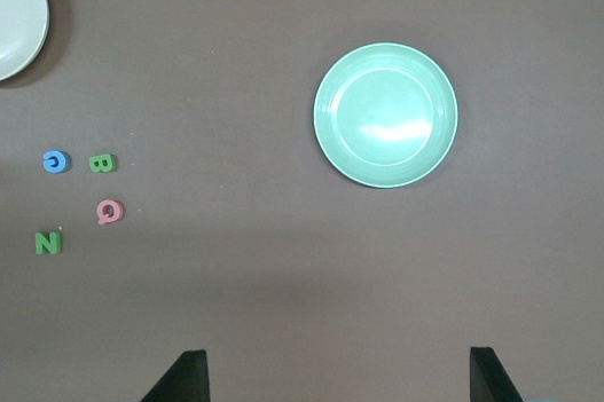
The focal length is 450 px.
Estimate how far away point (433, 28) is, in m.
0.628
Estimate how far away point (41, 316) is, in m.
0.637
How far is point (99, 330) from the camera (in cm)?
63.9
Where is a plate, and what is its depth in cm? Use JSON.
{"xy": [384, 100], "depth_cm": 62.7}
